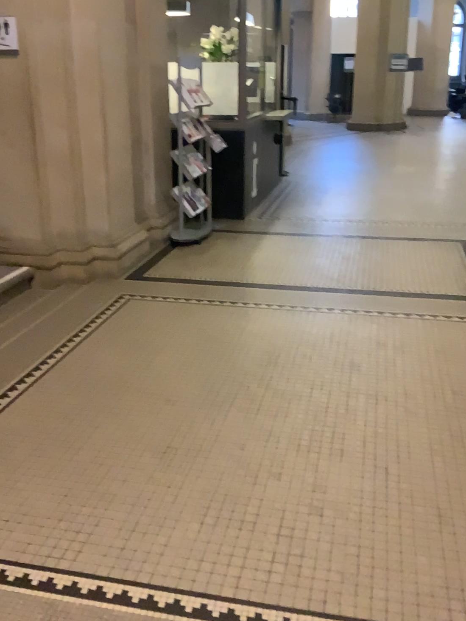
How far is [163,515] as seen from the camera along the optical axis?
7.80ft

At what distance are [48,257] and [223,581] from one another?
333 cm

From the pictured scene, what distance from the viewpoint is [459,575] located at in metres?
2.11

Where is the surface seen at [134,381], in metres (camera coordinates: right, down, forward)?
(-0.49, 0.35, 3.38)

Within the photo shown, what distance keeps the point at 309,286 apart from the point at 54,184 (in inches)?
77.2

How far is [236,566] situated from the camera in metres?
2.15

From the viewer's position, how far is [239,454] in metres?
2.75

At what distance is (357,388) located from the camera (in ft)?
10.9

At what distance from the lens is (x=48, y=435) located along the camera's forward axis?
2.88m

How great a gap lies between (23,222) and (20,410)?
82.9 inches

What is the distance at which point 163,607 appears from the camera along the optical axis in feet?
6.51

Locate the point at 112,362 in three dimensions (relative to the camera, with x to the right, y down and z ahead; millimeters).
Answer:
(-642, 275, 3599)

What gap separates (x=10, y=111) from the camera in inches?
180

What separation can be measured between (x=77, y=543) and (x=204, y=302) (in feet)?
8.13

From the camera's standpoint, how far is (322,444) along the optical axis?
283cm

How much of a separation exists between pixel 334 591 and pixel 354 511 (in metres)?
0.40

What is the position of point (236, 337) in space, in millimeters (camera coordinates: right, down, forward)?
(19, 154, 3958)

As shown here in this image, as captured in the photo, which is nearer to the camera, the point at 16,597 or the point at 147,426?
the point at 16,597

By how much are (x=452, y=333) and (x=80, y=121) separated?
2.91 metres
